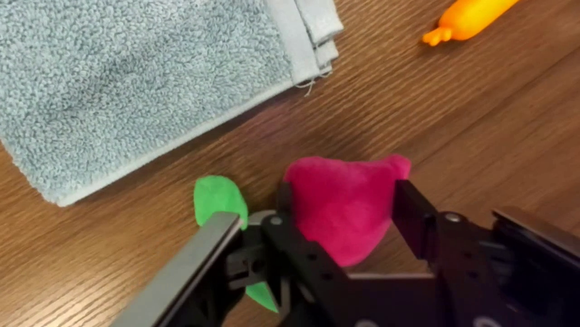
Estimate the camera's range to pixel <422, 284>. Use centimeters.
It's about 9.5 cm away.
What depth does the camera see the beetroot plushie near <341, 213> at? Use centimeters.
It's roughly 15.1 cm from the lens.
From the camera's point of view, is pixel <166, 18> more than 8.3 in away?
No.
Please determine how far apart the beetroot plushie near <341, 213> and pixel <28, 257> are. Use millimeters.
I get 176 mm.
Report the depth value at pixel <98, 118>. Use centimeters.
15.9 cm.
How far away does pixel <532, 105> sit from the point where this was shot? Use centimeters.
Roughly 19.9 cm from the viewpoint.
